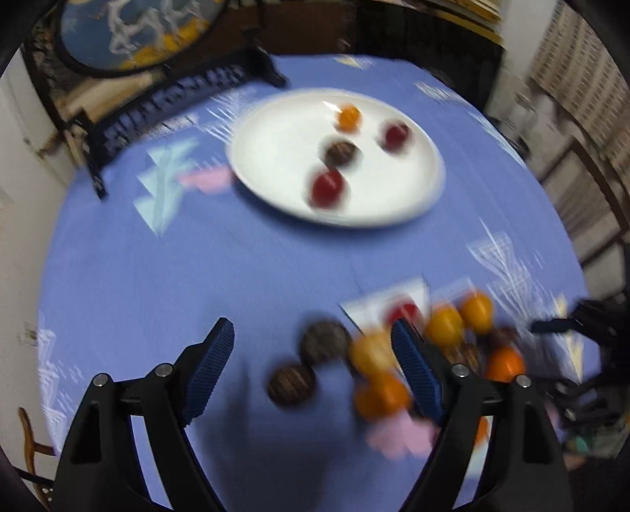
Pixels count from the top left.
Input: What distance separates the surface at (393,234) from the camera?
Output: Roughly 0.240 m.
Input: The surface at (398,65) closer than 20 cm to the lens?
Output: No.
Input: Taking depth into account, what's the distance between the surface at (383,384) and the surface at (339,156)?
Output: Roughly 0.228 m.
